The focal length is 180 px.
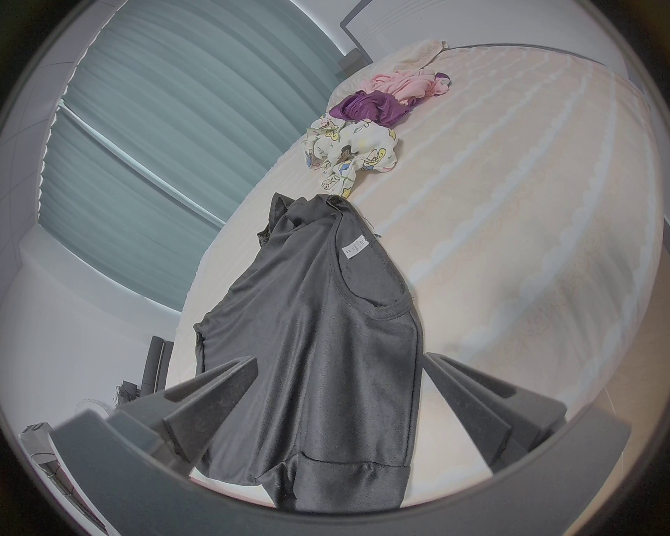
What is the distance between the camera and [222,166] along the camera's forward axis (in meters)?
1.22

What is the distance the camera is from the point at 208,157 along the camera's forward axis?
3.720ft

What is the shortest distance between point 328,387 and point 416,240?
0.545ft

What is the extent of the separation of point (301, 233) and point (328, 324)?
0.520 feet

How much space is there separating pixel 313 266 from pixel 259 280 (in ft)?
0.49

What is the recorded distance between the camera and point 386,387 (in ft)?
0.40

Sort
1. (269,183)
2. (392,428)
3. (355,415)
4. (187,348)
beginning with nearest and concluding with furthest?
1. (392,428)
2. (355,415)
3. (187,348)
4. (269,183)

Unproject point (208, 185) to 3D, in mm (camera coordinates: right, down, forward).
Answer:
(-1080, -711, 1272)

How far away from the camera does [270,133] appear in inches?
46.55

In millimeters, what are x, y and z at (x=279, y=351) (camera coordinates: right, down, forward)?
(-70, 106, 213)

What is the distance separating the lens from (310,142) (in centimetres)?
37.7

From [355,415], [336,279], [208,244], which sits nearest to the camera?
[355,415]

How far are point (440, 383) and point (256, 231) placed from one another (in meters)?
0.58

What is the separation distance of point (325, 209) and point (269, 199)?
0.47 metres

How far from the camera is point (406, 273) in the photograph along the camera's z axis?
16.3cm

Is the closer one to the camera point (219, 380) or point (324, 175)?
point (219, 380)

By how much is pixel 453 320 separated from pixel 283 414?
0.19m

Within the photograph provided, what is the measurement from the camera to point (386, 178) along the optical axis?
0.25 m

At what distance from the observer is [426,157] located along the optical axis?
21.3 cm

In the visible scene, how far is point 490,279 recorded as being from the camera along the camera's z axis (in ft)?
0.36

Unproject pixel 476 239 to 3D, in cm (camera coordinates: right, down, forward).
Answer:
(12.3, -2.5, 13.0)

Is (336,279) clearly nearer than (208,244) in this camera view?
Yes

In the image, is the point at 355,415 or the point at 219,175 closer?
the point at 355,415
